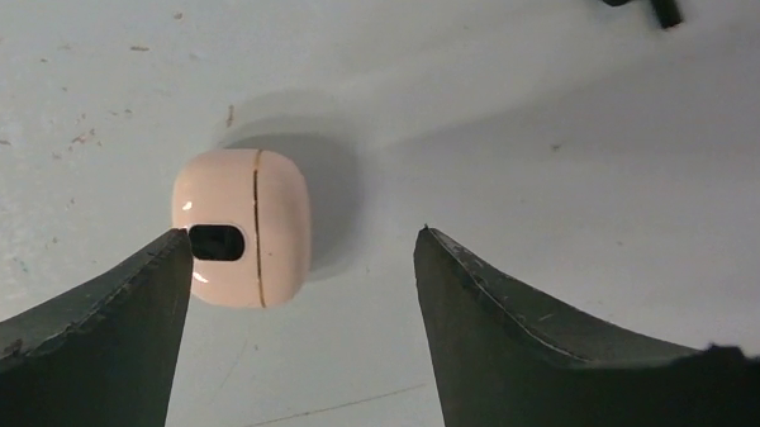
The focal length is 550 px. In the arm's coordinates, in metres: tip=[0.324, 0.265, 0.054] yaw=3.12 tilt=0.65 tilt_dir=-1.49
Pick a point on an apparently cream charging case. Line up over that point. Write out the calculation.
Apparently cream charging case: at (242, 207)
Going straight down, the gripper lands at: (309, 211)
Offset right in the image: about -0.020 m
Offset up in the image: about 0.003 m
Image right, in the arm's axes = (cos(yaw), sin(yaw)) = (cos(3.12), sin(3.12)) = (-1.000, 0.022)
Image up, in the arm's axes = (-sin(yaw), cos(yaw)) = (-0.022, -1.000)
Move = offset right * image right + offset up * image up = -0.020 * (-1.000, 0.022) + 0.003 * (-0.022, -1.000) = (0.020, -0.003) m
Target = tip + move = (0.324, 0.265) + (0.020, -0.003) = (0.344, 0.262) m
Distance to move = sqrt(0.020^2 + (-0.003)^2) = 0.02022 m
Lined up before moving (within 0.02 m)? 0.02022 >= 0.02, so no
